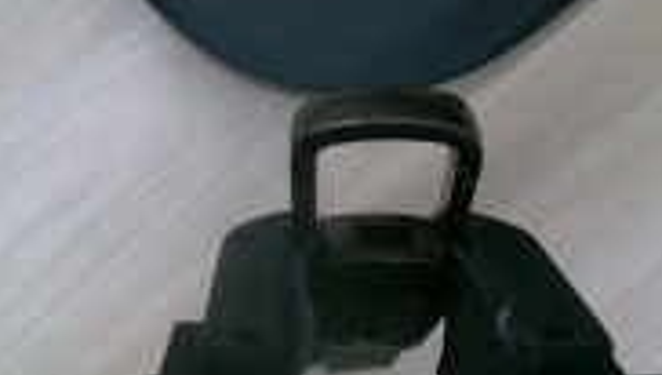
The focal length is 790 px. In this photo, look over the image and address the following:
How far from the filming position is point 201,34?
0.236 meters

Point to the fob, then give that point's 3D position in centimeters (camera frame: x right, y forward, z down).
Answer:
(372, 293), at (0.6, 10.9, 1.5)

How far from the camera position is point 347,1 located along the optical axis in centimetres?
24.1

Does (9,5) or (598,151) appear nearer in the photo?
(9,5)

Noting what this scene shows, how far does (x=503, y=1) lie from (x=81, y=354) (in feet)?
0.552

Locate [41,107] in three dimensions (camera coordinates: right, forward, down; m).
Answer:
(-0.086, 0.233, -0.024)

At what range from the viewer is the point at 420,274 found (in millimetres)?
106

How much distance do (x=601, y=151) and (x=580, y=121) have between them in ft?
0.038

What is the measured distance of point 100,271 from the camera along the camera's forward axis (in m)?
0.237

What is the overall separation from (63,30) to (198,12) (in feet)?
0.131

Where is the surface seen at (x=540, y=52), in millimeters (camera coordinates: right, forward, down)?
(64, 249, -41)

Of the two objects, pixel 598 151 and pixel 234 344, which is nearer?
pixel 234 344

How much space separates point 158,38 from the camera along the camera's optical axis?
0.774 feet

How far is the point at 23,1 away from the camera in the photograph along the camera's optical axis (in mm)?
231

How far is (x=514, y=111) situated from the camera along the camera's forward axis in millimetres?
249

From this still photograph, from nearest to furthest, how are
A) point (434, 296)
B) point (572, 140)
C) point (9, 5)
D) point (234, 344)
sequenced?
1. point (234, 344)
2. point (434, 296)
3. point (9, 5)
4. point (572, 140)

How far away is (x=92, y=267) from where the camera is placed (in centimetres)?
23.7

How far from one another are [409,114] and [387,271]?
0.022m
